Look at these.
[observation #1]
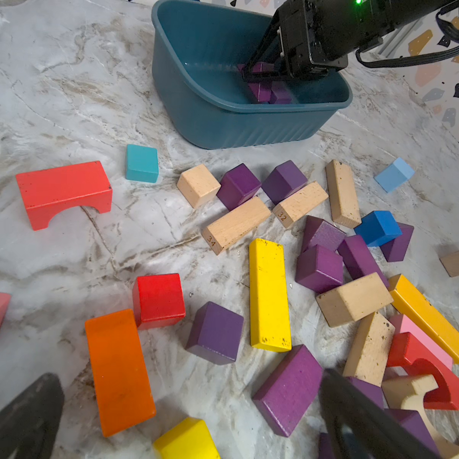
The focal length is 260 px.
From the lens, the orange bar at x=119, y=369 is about 14.7 cm away.
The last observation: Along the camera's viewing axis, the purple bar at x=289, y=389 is 18.7 cm out.
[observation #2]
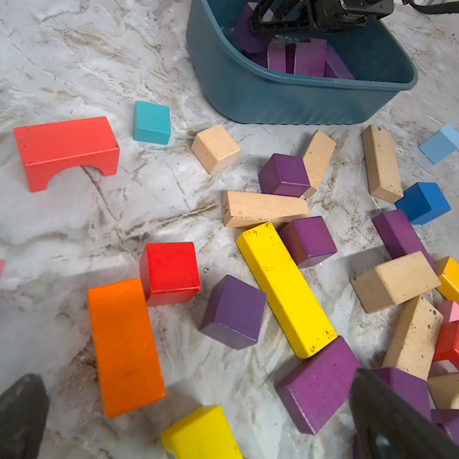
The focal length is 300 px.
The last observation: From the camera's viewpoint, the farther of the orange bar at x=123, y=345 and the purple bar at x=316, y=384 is the purple bar.
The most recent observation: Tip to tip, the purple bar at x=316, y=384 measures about 5.8 cm.
